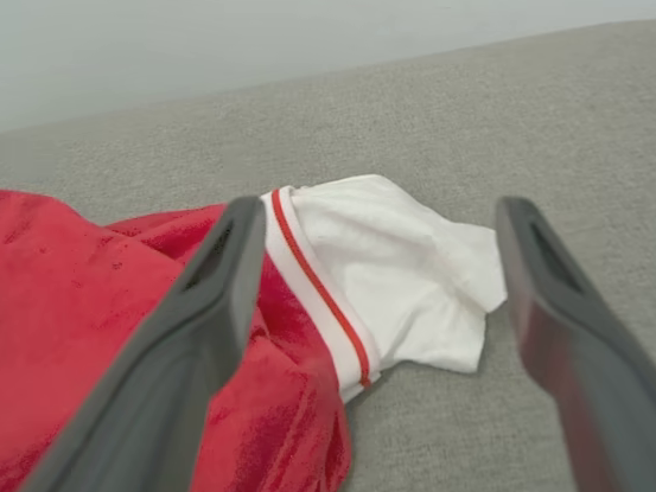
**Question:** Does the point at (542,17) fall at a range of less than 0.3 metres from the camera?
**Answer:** no

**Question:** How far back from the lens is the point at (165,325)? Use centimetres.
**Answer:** 8.2 centimetres

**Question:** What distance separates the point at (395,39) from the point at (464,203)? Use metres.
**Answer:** 0.377 metres

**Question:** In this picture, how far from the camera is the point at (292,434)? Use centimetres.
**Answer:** 19.4 centimetres

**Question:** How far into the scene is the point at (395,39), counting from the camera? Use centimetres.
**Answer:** 60.9 centimetres

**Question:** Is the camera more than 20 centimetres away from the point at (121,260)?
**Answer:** yes

